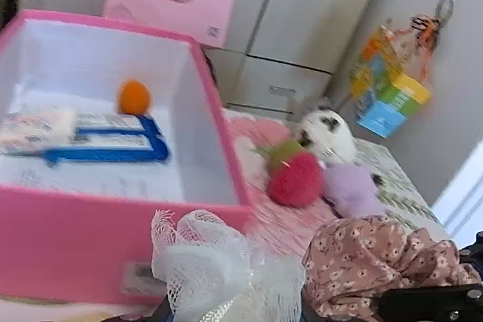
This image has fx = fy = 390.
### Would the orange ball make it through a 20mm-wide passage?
No.

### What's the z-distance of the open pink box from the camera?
Approx. 215mm.

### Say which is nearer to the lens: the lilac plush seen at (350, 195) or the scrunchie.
The scrunchie.

